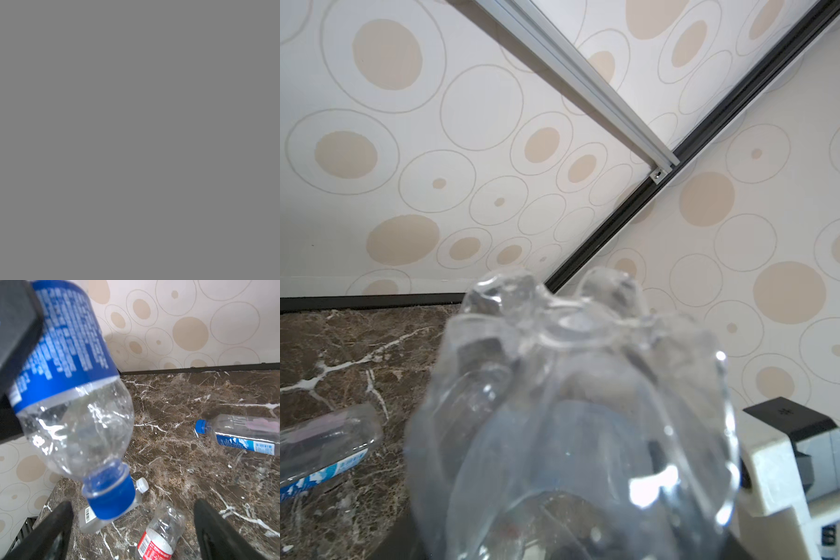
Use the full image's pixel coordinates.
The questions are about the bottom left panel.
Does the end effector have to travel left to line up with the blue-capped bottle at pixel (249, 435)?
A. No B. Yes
A

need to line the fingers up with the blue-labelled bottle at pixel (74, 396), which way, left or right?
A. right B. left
B

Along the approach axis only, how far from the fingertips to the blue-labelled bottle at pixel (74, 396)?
0.7cm.

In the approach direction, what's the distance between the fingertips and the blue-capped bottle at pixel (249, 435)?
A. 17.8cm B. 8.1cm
A

